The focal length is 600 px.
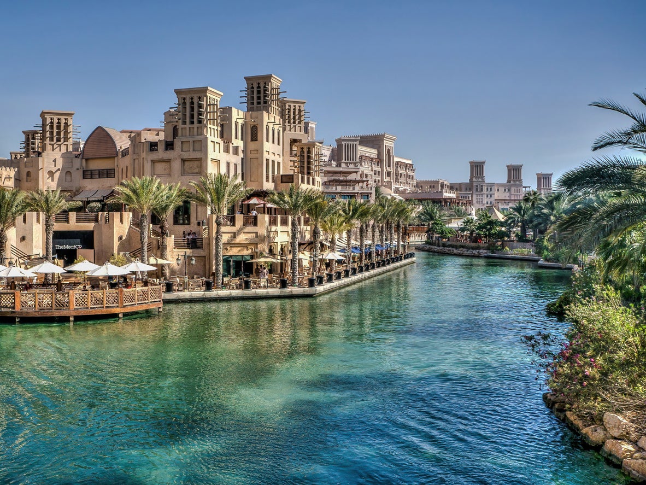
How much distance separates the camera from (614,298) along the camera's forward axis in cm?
2328

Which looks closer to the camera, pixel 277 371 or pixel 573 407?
pixel 573 407

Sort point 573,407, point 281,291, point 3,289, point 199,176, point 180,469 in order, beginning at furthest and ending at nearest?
point 199,176 → point 281,291 → point 3,289 → point 573,407 → point 180,469

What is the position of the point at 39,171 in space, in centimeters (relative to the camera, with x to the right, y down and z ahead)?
(-3014, -750, 6381)

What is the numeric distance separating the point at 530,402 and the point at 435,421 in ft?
12.3

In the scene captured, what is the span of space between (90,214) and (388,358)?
30724 millimetres

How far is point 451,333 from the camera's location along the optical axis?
31.0 metres

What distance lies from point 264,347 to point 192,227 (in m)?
26.8

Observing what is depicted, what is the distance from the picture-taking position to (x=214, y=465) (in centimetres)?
1506

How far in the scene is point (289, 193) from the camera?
146ft

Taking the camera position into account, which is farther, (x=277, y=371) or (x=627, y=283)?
(x=627, y=283)

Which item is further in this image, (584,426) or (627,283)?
(627,283)

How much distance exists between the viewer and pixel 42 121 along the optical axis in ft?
218

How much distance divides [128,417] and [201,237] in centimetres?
3119

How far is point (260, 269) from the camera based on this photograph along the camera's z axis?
4750cm

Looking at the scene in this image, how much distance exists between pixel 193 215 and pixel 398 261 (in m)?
31.1

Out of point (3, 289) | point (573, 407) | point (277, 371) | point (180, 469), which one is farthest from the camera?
point (3, 289)

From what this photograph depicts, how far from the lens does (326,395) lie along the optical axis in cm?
2017

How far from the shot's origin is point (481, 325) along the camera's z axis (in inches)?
1319

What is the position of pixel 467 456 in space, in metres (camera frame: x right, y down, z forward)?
(3.74, 5.56, 15.60)

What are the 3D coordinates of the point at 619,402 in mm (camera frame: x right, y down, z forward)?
(7871, 4237, 15930)

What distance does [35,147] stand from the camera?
71.1 m

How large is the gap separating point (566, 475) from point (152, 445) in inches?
418
